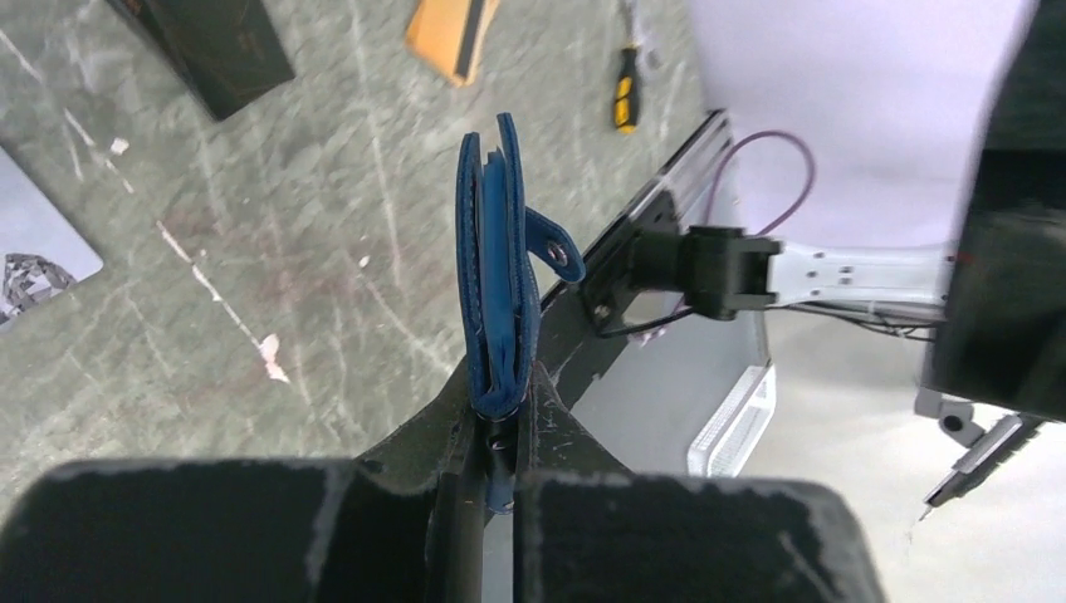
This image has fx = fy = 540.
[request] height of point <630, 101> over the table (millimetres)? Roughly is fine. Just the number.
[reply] 17
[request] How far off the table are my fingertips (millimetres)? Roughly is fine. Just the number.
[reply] 222
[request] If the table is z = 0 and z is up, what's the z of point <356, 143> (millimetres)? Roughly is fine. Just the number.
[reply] 0
